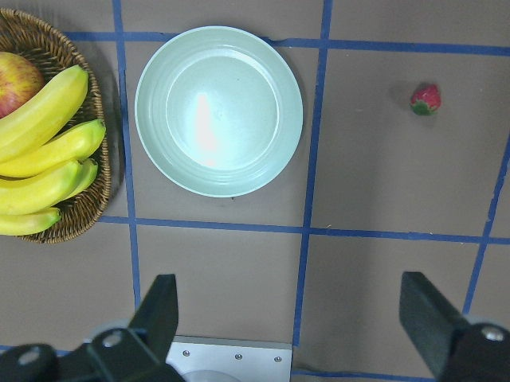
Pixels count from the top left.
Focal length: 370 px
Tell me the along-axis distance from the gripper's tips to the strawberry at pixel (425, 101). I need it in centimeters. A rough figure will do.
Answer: Approximately 28 centimeters.
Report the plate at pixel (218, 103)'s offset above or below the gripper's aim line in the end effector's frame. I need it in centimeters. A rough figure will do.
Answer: Go 8 centimeters up.
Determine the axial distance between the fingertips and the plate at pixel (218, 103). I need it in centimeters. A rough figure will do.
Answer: That'd be 31 centimeters.
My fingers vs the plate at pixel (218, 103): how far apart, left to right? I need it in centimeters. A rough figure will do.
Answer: Something like 7 centimeters left.
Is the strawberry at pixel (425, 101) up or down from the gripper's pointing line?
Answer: Go up.
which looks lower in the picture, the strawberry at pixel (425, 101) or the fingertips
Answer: The fingertips are lower in the picture.
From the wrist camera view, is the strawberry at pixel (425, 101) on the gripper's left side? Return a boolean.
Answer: false
